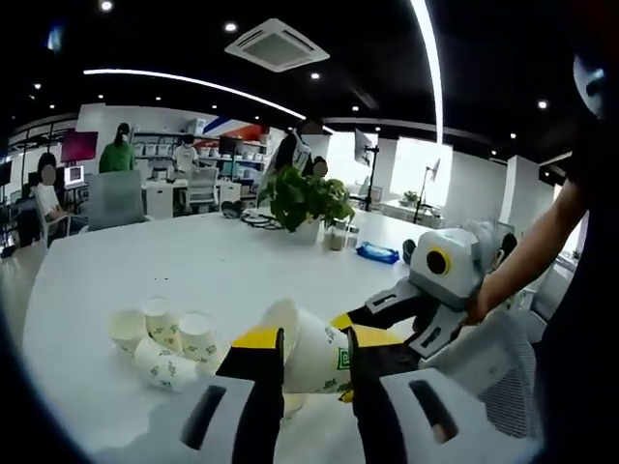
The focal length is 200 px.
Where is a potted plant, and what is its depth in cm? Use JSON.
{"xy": [304, 200], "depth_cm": 73.9}
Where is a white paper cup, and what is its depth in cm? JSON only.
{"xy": [162, 321], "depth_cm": 21.5}
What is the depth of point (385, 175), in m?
5.53
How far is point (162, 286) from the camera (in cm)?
38.6
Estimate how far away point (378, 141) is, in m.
5.59
